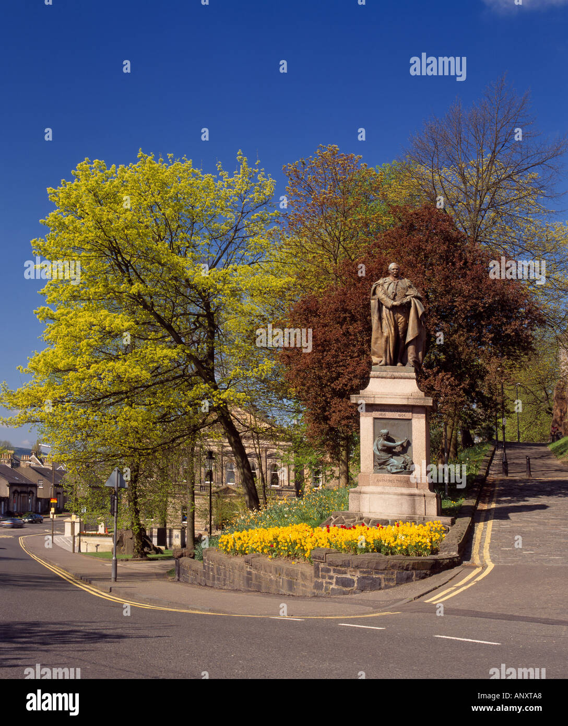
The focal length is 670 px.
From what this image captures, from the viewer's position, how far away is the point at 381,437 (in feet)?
51.9

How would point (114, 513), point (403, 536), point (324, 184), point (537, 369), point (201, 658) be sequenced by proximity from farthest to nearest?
point (537, 369) → point (324, 184) → point (114, 513) → point (403, 536) → point (201, 658)

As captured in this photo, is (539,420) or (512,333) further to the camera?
(539,420)

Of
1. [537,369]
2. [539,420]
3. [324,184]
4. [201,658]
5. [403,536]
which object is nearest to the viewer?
[201,658]

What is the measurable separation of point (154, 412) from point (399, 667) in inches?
665

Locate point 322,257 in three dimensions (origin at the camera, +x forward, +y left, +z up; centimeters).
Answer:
(3123, -180, 496)

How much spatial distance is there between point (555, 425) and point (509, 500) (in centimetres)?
3575

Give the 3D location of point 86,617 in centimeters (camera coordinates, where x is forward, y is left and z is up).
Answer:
(1040, 309, -398)

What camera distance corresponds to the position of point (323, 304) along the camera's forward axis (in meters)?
23.5

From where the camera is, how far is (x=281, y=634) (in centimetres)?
822

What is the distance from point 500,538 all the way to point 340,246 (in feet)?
58.8

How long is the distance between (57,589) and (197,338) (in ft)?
34.4

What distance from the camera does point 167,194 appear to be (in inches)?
891

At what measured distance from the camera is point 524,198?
29031 millimetres

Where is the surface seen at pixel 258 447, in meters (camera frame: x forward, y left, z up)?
(32.53, 1.26, -4.15)

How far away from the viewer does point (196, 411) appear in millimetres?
22438

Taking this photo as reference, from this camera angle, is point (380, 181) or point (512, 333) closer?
point (512, 333)

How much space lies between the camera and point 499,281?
22.2 m

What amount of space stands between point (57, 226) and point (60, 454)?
738cm

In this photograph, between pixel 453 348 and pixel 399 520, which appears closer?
pixel 399 520

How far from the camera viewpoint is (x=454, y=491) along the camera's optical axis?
2256cm

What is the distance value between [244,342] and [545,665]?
18.2 metres

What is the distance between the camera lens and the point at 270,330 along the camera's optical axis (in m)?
24.8
